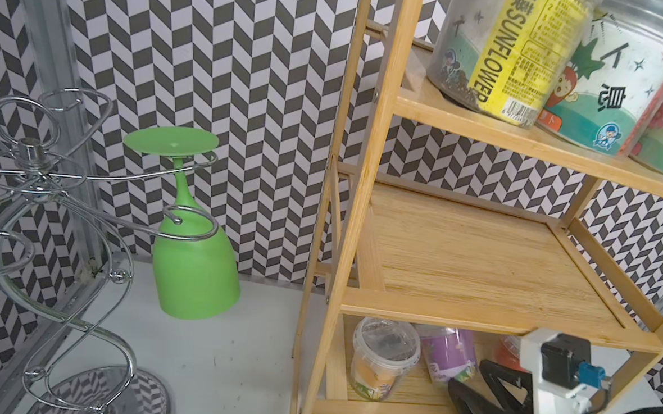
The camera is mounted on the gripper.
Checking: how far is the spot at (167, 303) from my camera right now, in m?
0.433
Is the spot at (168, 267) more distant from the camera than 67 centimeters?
No.
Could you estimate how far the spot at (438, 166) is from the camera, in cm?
65.8
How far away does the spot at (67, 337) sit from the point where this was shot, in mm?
578
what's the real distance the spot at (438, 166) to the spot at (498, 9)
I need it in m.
0.454
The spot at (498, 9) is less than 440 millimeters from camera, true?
Yes.
